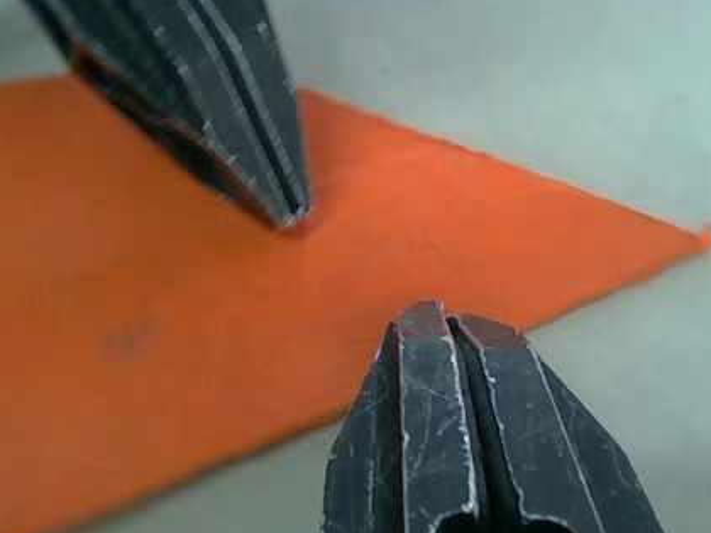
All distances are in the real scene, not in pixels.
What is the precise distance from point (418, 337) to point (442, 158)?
53 mm

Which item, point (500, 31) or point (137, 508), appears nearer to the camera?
point (137, 508)

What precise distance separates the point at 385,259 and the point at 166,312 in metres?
0.036

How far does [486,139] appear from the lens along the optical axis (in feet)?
0.405

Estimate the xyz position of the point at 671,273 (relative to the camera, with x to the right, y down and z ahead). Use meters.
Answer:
(0.053, 0.001, 0.108)

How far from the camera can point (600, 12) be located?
0.139 meters

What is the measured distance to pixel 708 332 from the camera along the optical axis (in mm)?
103

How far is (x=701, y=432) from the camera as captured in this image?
96 mm

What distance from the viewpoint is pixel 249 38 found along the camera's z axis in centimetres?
10.3

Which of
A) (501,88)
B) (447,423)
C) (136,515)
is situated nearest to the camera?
(447,423)

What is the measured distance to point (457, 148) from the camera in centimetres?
12.3

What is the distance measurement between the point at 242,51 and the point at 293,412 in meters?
0.055

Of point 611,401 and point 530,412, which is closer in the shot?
point 530,412

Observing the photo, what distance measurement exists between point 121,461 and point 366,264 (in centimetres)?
4.7

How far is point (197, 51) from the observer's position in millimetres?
99

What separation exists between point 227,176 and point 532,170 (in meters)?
0.054

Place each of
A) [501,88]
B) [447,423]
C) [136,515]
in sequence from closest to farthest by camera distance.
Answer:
[447,423], [136,515], [501,88]

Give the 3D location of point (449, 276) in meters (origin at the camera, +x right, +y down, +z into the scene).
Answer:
(0.016, 0.002, 0.111)

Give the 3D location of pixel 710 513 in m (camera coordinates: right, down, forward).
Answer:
(0.050, 0.035, 0.090)

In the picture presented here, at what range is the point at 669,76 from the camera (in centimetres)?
12.9

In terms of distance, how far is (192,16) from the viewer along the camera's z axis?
3.91 inches

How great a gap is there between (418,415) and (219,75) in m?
0.062

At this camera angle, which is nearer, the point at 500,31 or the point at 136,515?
the point at 136,515
